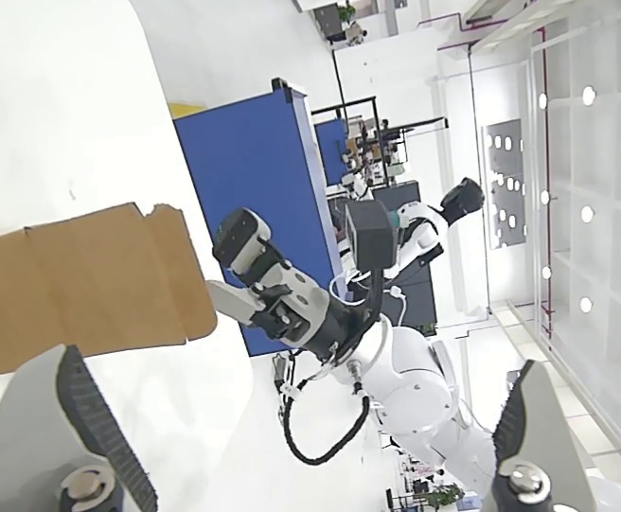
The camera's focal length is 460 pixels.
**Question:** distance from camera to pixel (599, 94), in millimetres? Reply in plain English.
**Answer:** The z-distance from the camera to pixel (599, 94) is 5848 millimetres.

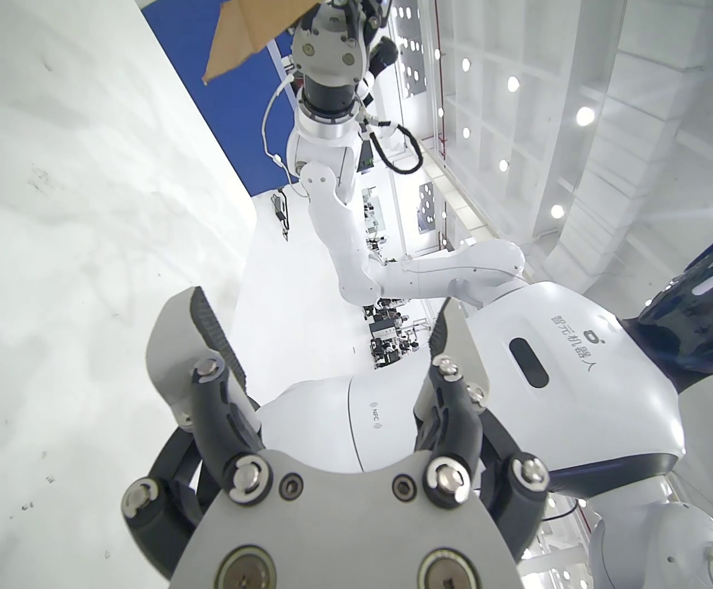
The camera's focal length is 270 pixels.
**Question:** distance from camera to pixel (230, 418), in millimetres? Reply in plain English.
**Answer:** The z-distance from the camera to pixel (230, 418) is 74 millimetres.

